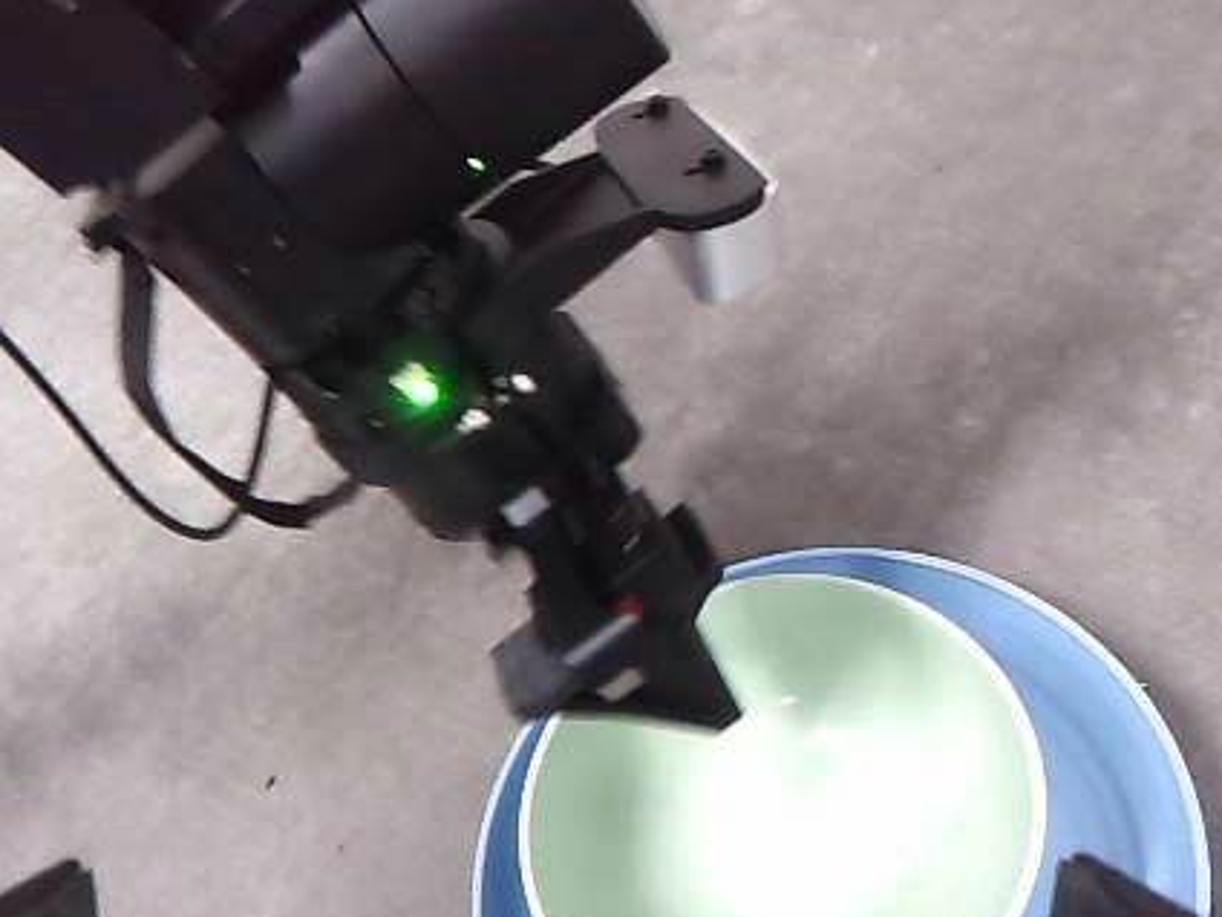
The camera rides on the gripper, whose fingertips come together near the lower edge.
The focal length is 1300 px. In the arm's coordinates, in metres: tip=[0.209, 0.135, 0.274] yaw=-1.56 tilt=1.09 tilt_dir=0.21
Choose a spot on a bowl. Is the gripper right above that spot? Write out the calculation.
Bowl: pixel (782, 823)
Spot straight below the gripper: below the picture
Gap right in the picture ≈ -0.024 m
Gap up in the picture ≈ 0.134 m
Picture right, in the arm's axes = (cos(yaw), sin(yaw)) = (cos(-1.56), sin(-1.56)) = (0.011, -1.000)
Picture up, in the arm's axes = (-sin(yaw), cos(yaw)) = (1.000, 0.011)
Move = gap right × picture right + gap up × picture up = -0.024 × (0.011, -1.000) + 0.134 × (1.000, 0.011) = (0.134, 0.025) m
Goal = tip + move = (0.209, 0.135) + (0.134, 0.025) = (0.343, 0.160) m
Distance to move = √(0.134² + 0.025²) = 0.136 m
Lined up (within 0.02 m)? 0.136 ≥ 0.02, so no
